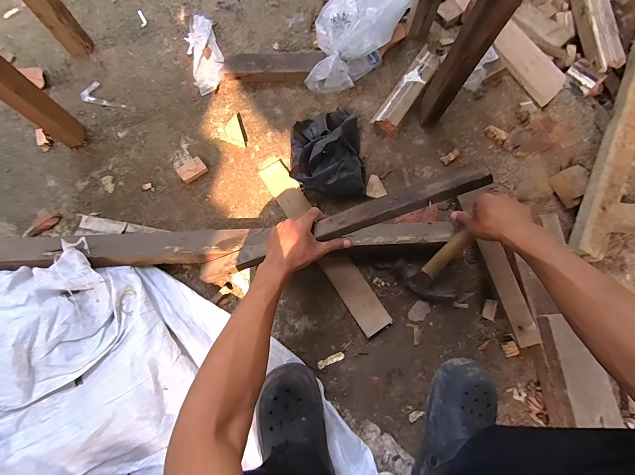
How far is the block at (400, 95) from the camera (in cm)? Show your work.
Edges: (434, 53), (381, 128)
Real size ≈ 23.0 cm
Size in pixels = √((434 - 381)² + (128 - 53)²) = 92 px
Focal length ≈ 300 px
Depth = focal length · real size / size in pixels = 300 · 23.0 / 92 = 75.0 cm
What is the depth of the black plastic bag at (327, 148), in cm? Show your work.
Edges: (337, 108), (337, 199)
Real size ≈ 19.9 cm
Size in pixels = 199 - 108 = 91 px
Depth = focal length · real size / size in pixels = 300 · 19.9 / 91 = 65.6 cm
